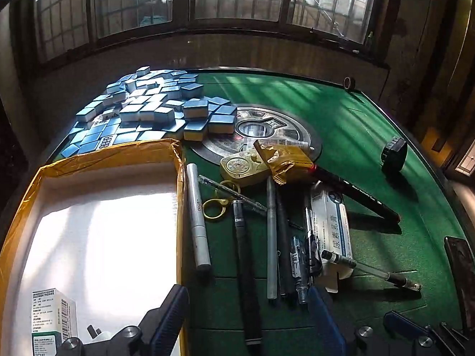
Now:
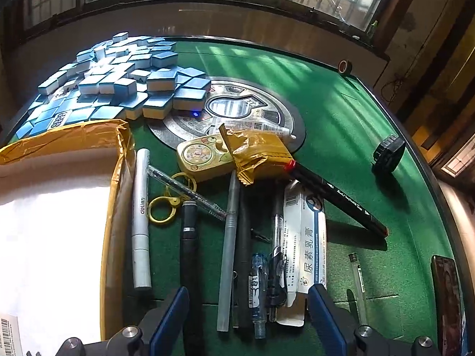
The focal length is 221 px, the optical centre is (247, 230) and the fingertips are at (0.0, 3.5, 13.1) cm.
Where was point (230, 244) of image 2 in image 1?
[273, 231]
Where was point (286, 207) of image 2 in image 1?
[313, 202]
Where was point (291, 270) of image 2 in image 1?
[322, 247]
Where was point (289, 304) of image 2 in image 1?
[324, 272]
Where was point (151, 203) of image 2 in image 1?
[204, 204]
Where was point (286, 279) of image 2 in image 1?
[320, 254]
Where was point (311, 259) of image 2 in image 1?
[337, 238]
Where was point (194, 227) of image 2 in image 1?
[243, 218]
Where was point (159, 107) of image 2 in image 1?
[198, 131]
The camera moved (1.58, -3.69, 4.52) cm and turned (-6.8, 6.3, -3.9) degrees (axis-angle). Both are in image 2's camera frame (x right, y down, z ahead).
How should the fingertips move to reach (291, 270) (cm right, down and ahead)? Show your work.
Same point in image 1: (322, 247)
Lens distortion: small
With the camera's turn undone = (322, 247) rotated by (6.8, -6.3, 3.9) degrees = (295, 225)
Shift in y = 225 - 270 = -45 px
Pixels from centre = 225 - 230 = -5 px
Depth = (focal length * move down - pixels from centre * move ahead) / shift = (221 * (-3.69) - (-5) * 4.52) / (-45) = (-815.49 - (-22.6)) / (-45) = -792.89 / (-45) = 17.6 cm
Right of the camera = (x - centre x) * depth / focal length = (291 - 247) * 17.6 / 221 = 3.5 cm
Down from the camera = (y - centre y) * depth / focal length = (270 - 230) * 17.6 / 221 = 3.2 cm
From the fingertips = (right, down, depth) - fingertips = (3.5, 3.2, 17.6) - (0.0, 3.5, 13.1) = (3.5, -0.3, 4.5) cm
Between the fingers? no
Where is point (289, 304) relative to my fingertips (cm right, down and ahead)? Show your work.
Same point in image 1: (324, 272)
Lens distortion: small
With the camera's turn undone = (324, 272) rotated by (6.8, -6.3, 3.9) degrees = (295, 249)
Shift in y = 249 - 304 = -55 px
Pixels from centre = 249 - 230 = 19 px
Depth = (focal length * move down - pixels from centre * move ahead) / shift = (221 * (-3.69) - 19 * 4.52) / (-55) = (-815.49 - 85.88) / (-55) = -901.37 / (-55) = 16.4 cm
Right of the camera ~ 3.3 cm
Down from the camera ~ 5.8 cm
From the fingertips = (right, down, depth) - fingertips = (3.3, 5.8, 16.4) - (0.0, 3.5, 13.1) = (3.3, 2.3, 3.3) cm
Between the fingers? no
